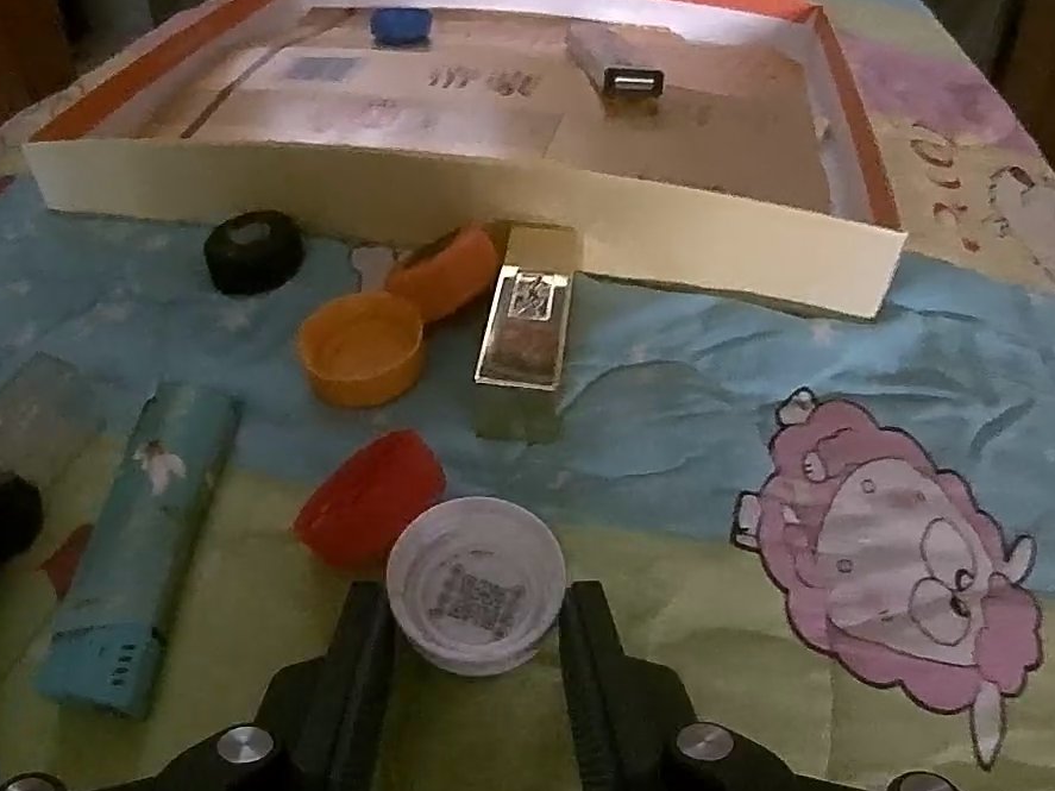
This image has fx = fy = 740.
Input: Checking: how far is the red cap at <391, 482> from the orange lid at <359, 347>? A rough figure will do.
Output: Around 50 mm.
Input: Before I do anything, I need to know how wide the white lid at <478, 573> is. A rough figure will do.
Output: Around 29 mm.
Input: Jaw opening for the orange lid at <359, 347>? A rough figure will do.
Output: Around 31 mm.
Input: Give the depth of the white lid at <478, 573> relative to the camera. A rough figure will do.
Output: Around 120 mm.
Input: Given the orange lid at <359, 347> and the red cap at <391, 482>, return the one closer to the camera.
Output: The red cap.
